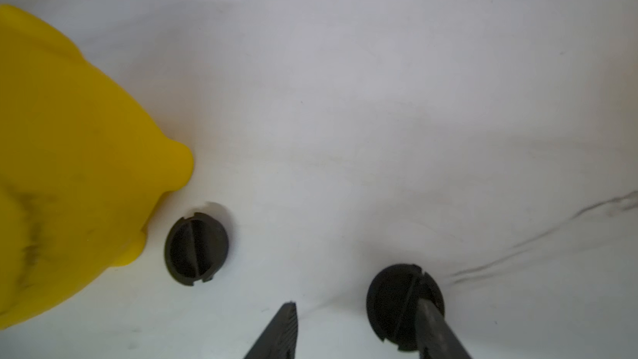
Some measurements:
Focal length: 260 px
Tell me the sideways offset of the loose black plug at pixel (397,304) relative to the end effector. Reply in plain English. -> Around 19 millimeters to the right.
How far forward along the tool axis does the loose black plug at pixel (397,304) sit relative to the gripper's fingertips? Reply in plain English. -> Looks like 20 millimeters.
